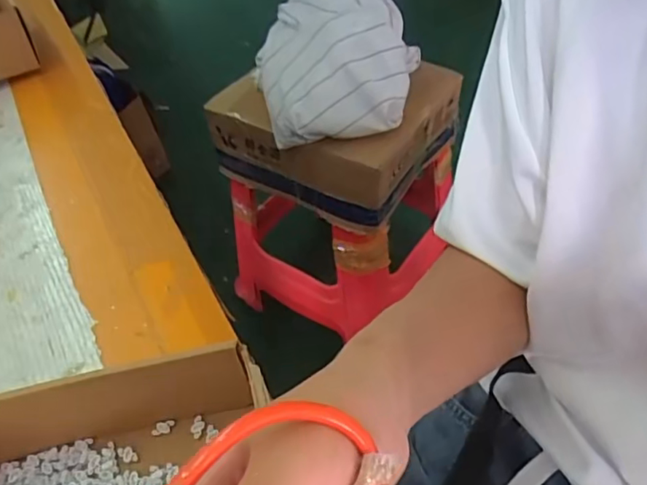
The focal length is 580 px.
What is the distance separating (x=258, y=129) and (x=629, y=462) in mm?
711

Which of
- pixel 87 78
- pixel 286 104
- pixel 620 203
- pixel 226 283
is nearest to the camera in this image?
pixel 620 203

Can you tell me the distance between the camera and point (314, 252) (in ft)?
4.631

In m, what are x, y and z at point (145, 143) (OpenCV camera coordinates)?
(-0.493, -0.273, 1.592)

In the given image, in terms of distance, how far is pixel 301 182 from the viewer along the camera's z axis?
2.920ft

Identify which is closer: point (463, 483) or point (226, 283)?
point (463, 483)

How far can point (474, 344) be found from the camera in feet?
1.046

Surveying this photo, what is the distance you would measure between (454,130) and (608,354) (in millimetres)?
726

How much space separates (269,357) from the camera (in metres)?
1.435

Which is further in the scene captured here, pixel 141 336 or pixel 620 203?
pixel 141 336

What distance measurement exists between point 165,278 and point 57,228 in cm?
11.6

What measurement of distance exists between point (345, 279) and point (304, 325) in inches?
17.35

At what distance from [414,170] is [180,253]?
54.7 cm

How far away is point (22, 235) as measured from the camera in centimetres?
48.7

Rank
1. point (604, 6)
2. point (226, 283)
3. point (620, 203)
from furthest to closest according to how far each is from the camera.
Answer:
1. point (226, 283)
2. point (620, 203)
3. point (604, 6)

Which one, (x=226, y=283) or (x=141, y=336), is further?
(x=226, y=283)

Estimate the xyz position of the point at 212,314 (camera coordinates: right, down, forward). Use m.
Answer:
(-0.083, 0.053, 0.428)

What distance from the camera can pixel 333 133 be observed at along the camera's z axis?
0.806 m

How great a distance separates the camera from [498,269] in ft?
1.211

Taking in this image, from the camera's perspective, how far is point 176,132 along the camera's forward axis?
175.2 cm

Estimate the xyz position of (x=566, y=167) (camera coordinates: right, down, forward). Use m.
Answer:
(0.114, -0.035, 0.271)

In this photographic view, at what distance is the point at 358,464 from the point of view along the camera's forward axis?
0.189 m

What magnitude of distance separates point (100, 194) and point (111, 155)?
0.056 meters
